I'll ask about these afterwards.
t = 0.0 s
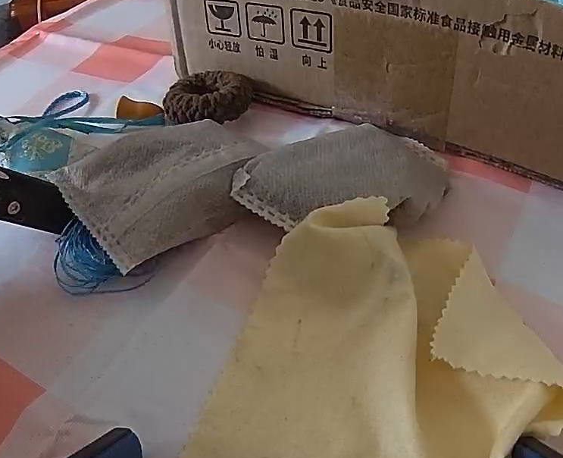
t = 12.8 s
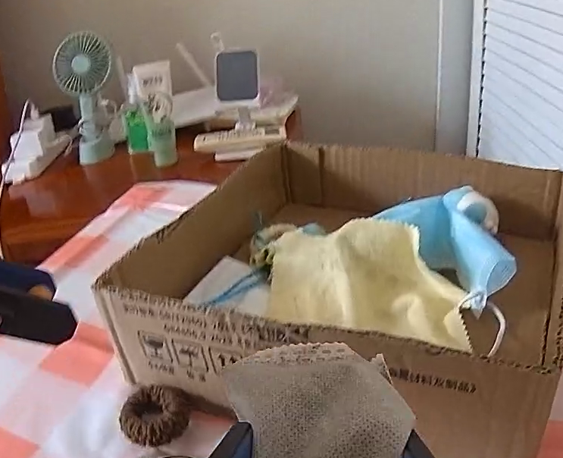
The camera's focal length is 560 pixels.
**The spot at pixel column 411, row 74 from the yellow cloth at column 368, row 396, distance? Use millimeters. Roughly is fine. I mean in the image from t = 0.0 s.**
141

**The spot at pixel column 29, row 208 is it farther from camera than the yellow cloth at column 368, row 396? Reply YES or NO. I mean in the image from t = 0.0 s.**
YES

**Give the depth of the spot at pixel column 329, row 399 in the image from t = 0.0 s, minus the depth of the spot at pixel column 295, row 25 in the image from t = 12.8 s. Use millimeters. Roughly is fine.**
-850

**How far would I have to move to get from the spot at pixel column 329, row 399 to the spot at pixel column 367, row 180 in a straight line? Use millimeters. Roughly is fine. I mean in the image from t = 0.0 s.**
81

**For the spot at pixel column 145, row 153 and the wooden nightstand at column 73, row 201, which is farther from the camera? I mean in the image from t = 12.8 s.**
spot at pixel column 145, row 153

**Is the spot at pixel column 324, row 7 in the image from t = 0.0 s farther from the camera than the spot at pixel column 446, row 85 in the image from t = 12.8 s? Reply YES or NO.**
NO

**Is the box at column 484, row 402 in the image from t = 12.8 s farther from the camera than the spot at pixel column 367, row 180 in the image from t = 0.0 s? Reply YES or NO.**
YES

